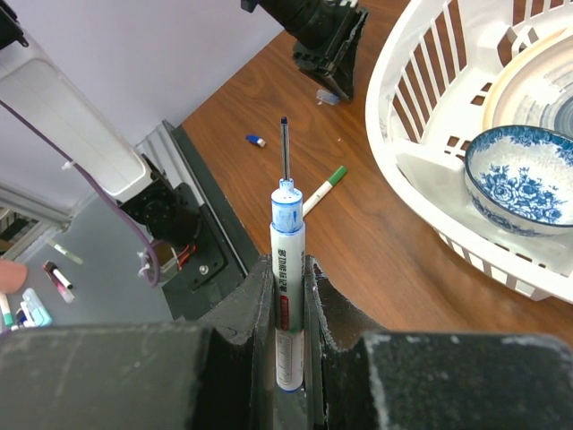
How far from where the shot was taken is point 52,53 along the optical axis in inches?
22.11

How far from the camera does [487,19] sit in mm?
407

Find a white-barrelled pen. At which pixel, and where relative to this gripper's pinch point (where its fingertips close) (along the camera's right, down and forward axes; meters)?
(287,296), offset (-0.001, 0.009, -0.024)

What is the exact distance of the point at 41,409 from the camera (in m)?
0.030

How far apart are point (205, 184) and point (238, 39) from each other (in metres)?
0.311

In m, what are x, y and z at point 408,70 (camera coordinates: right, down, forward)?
(0.135, -0.177, 0.412)

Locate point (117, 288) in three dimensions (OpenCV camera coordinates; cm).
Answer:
(-30.2, 11.7, 59.9)

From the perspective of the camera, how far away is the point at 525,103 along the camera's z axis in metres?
0.373

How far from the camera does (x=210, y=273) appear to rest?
517 mm

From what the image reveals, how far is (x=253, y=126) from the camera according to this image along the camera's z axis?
0.618 metres

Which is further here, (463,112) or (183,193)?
(183,193)

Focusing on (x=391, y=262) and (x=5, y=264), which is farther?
(x=5, y=264)

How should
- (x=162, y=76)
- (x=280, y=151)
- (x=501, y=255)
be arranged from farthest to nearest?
(x=162, y=76) > (x=280, y=151) > (x=501, y=255)

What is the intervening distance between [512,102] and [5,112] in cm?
75.0

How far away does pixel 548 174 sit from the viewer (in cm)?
33.5

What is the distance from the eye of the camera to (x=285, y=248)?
0.376ft

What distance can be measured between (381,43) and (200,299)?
48.9 centimetres

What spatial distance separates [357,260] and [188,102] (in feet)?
1.698
